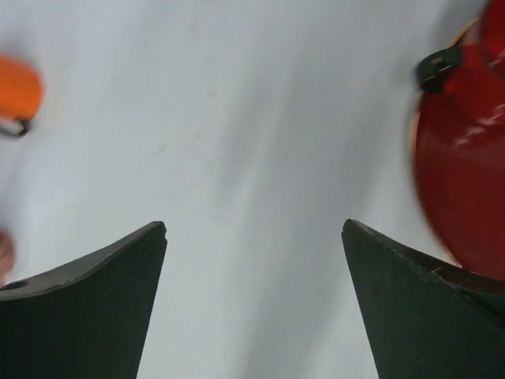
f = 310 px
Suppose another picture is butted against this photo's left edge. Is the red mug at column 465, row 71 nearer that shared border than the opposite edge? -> No
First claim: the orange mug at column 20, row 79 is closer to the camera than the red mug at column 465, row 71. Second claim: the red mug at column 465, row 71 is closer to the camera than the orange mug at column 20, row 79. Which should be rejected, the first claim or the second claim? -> The first claim
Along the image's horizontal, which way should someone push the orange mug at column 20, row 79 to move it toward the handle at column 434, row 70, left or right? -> Right
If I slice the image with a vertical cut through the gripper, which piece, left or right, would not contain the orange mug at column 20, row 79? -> Right
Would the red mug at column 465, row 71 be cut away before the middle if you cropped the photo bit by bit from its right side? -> Yes
